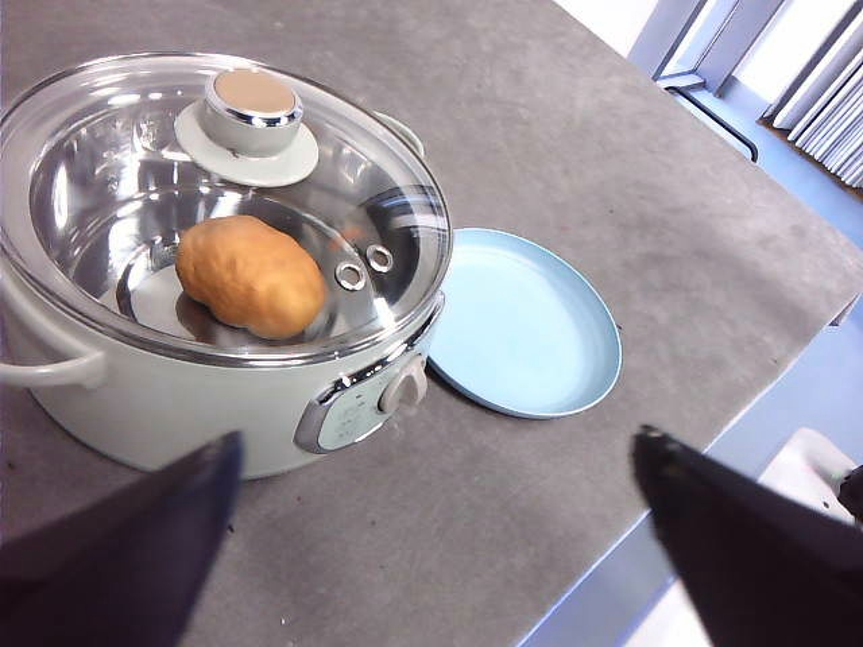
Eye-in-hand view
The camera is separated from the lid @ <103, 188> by 36 centimeters.
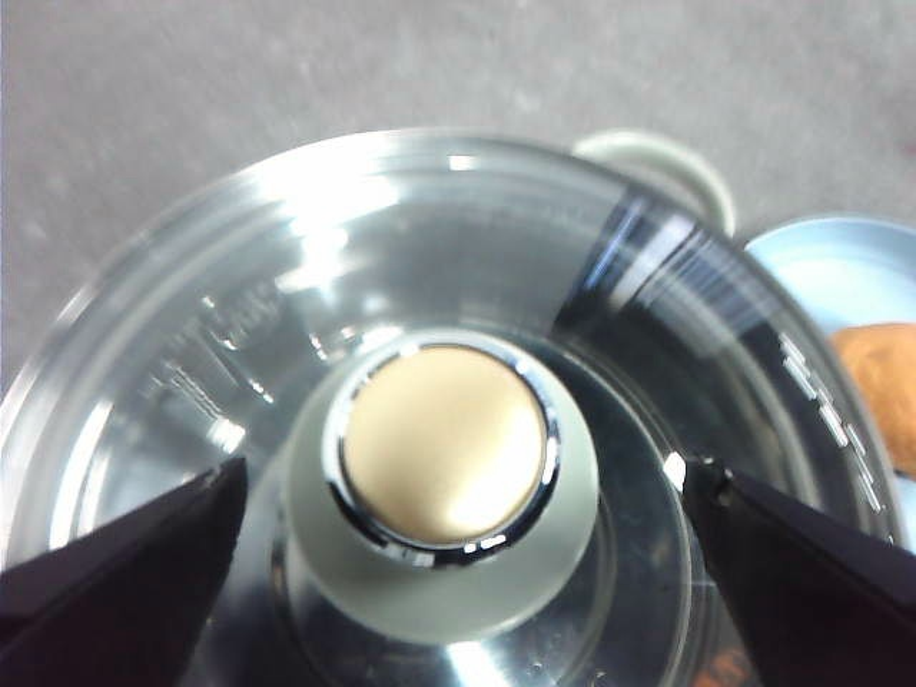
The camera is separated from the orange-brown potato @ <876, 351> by 29 centimeters.
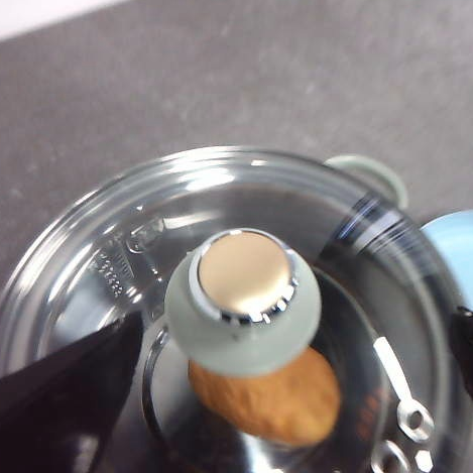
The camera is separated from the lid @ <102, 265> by 27 centimeters.
